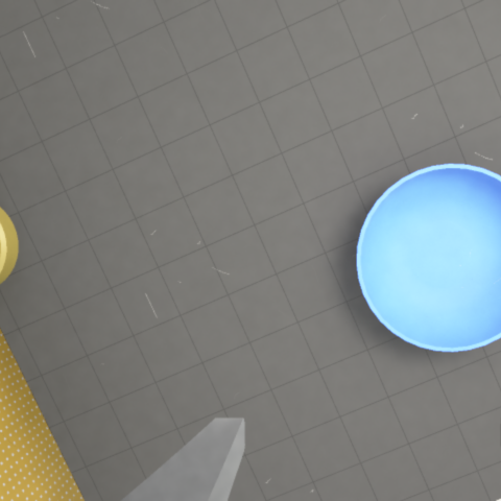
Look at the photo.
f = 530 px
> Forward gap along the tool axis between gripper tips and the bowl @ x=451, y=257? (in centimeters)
About 33cm.
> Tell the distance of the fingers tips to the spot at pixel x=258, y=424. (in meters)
About 0.38m.
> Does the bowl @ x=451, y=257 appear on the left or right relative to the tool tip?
Right.
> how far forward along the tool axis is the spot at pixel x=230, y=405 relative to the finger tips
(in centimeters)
About 34cm.
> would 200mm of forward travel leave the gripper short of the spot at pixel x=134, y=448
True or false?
True.
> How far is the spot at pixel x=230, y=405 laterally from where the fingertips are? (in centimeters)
Left: 10cm.
